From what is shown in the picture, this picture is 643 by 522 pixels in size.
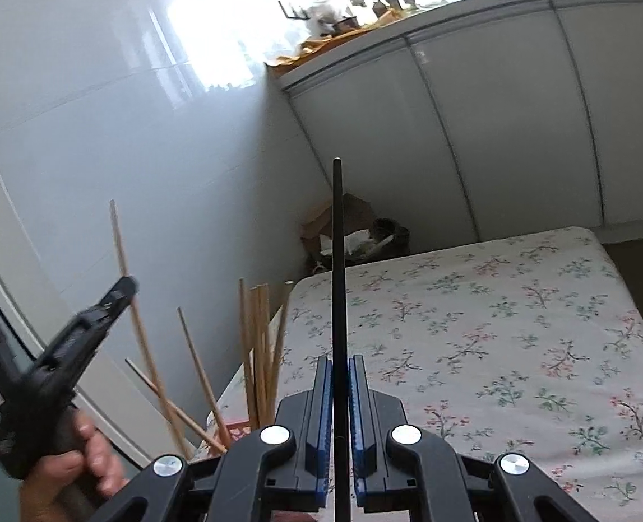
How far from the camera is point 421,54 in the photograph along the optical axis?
73.9 cm

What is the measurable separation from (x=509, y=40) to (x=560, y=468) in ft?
2.836

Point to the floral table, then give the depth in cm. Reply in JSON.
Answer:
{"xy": [515, 340], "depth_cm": 34.7}

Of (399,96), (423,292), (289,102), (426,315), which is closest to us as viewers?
(426,315)

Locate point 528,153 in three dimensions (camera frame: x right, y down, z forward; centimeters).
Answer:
(52.8, -29.0, 75.1)

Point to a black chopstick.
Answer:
(338, 261)

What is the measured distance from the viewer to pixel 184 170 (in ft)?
2.140

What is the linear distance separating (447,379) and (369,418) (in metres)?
0.312

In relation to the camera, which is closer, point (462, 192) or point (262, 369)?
point (262, 369)

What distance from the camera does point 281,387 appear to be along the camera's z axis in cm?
46.6

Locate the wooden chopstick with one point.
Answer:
(118, 239)

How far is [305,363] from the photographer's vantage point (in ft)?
1.609

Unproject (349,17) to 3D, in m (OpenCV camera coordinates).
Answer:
(0.103, -1.051, 1.217)

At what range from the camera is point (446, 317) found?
0.440 metres

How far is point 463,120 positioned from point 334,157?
1.304 feet

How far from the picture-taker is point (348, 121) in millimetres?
932

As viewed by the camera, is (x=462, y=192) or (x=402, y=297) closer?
(x=402, y=297)

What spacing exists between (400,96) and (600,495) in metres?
0.914

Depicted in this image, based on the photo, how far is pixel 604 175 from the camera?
0.669 meters

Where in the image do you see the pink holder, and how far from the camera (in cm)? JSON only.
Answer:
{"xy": [235, 427], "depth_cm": 30.2}

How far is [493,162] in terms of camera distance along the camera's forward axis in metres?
0.809
